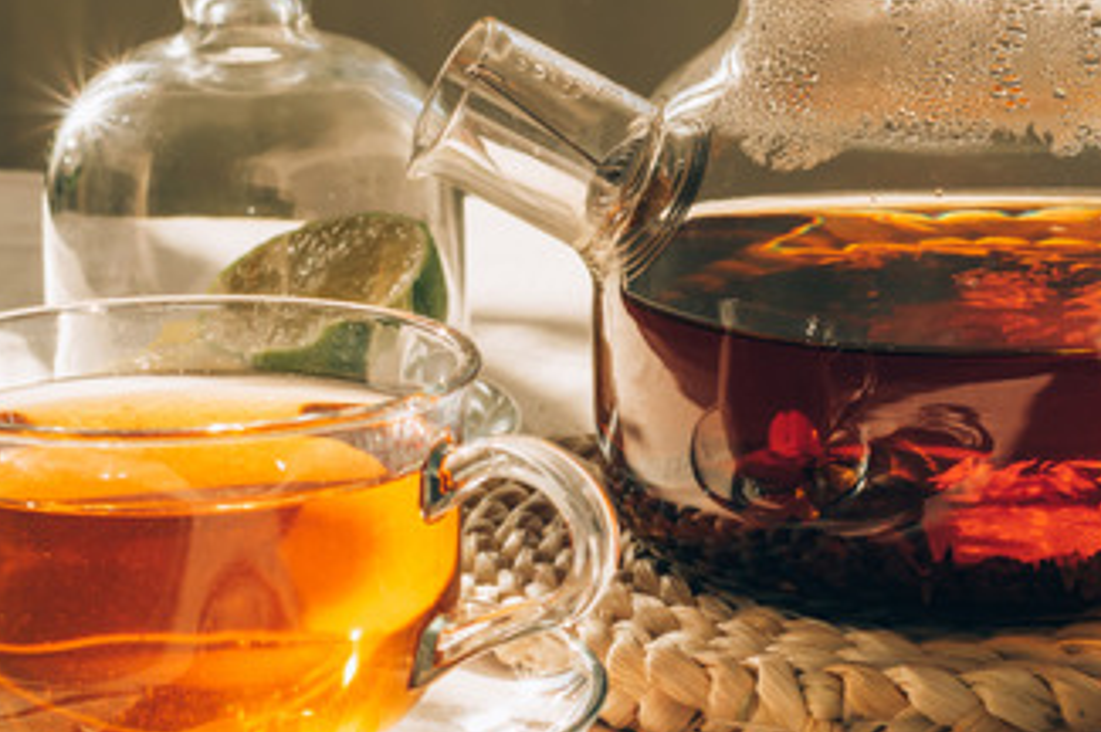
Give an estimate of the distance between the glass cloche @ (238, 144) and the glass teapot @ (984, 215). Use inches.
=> ~10.7 inches
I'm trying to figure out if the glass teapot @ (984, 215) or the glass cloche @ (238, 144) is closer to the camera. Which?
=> The glass teapot
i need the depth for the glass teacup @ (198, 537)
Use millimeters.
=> ~691 millimeters
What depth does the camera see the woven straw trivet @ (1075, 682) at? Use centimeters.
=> ~74.8 centimeters
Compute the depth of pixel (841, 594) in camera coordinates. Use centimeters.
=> ~78.6 centimeters
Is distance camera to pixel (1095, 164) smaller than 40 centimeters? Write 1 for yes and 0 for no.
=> 0
